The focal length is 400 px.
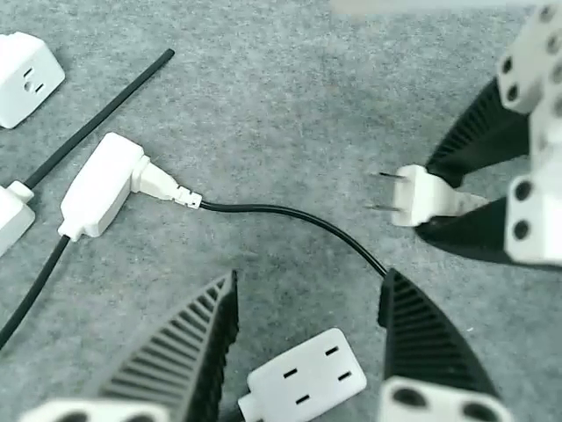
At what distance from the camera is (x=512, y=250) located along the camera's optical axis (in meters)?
0.11

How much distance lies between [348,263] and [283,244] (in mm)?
39

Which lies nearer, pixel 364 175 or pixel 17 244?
pixel 17 244

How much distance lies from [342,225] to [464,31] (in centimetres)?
21.2

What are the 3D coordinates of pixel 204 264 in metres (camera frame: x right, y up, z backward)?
(-0.040, -0.028, -0.214)

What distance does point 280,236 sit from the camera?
22.7 cm

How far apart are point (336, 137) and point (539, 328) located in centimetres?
16.3

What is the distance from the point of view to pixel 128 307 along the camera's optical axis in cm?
20.0

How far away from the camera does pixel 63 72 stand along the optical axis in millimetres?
247

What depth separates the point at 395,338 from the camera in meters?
0.09

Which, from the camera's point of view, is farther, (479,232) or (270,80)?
(270,80)

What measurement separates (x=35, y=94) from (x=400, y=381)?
0.25 metres

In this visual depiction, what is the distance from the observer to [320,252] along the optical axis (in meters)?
0.23

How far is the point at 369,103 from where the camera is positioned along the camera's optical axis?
278 mm

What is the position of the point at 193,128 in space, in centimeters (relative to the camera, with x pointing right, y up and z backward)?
(-5.4, 5.3, -25.0)

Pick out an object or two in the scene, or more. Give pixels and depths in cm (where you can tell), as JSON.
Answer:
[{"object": "white angled plug", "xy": [101, 185], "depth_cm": 19.5}, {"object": "black cable", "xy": [291, 213]}, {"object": "outlet block", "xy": [303, 382], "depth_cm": 17.8}]

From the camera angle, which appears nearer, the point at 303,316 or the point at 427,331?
the point at 427,331

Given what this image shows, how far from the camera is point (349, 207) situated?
24.1cm
